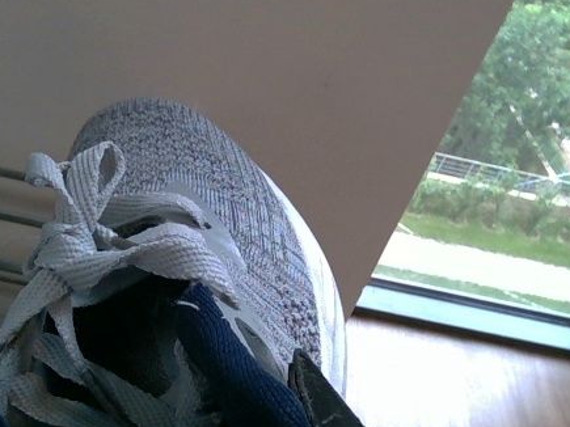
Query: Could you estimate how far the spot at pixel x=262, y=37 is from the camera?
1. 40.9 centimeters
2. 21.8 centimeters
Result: 1
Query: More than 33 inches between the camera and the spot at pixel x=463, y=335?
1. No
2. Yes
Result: 2
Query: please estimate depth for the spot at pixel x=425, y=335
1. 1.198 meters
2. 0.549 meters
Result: 1
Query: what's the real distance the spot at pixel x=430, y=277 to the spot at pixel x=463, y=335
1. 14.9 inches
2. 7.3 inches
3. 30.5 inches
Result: 2
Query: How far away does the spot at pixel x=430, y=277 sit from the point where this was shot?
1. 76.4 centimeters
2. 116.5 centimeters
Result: 2
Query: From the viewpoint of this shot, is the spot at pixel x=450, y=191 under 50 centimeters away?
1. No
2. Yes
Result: 1
